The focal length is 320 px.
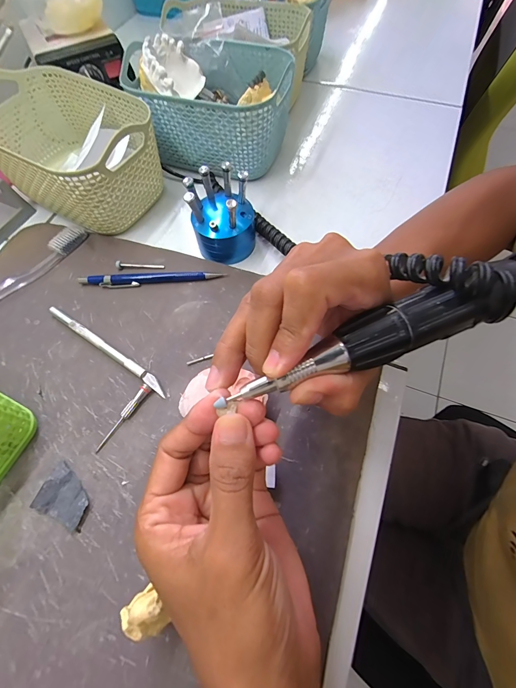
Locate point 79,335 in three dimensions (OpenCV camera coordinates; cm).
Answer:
(-15.6, -0.8, 27.5)

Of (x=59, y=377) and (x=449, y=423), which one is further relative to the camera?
(x=449, y=423)

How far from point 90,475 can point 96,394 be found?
0.06 m

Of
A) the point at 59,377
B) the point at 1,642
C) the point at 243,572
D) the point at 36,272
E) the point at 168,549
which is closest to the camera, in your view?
the point at 243,572

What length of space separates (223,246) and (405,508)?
40.6cm

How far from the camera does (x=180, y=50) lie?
1.089 ft

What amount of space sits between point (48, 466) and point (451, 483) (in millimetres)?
454

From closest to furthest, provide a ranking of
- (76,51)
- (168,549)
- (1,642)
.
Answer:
(168,549), (1,642), (76,51)

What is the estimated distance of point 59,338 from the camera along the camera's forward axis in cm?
27.9

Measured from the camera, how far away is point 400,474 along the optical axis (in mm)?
422

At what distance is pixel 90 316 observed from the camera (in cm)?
28.8

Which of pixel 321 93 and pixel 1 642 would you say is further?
pixel 321 93

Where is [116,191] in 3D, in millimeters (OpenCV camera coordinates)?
(-131, -140, 291)

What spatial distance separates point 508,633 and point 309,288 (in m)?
0.32

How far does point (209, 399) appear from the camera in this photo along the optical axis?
0.15 m

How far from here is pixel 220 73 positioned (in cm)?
35.5

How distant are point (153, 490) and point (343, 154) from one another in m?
0.40

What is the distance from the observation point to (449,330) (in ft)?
0.51

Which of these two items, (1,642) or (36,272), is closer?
(1,642)

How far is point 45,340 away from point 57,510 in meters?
0.14

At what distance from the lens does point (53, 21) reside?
13.94 inches

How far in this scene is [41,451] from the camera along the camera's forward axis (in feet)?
0.78

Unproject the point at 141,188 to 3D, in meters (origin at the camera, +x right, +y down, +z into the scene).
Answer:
(-0.117, -0.156, 0.316)
